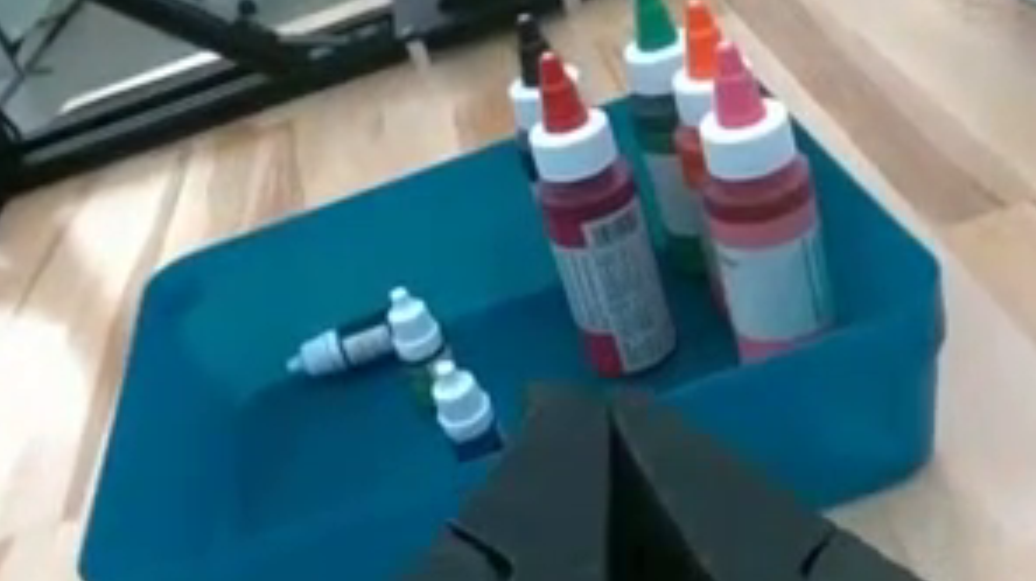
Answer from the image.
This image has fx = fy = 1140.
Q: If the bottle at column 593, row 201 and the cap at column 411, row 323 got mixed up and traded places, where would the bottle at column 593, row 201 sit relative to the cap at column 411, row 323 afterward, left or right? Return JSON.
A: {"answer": "left"}
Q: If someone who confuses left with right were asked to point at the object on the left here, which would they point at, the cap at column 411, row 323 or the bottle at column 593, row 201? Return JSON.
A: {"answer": "the bottle"}
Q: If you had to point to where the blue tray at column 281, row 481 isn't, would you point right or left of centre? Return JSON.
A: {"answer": "right"}
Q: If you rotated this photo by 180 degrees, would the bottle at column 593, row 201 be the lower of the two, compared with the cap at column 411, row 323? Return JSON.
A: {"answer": "yes"}
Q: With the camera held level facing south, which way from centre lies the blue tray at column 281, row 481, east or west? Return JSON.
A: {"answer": "east"}
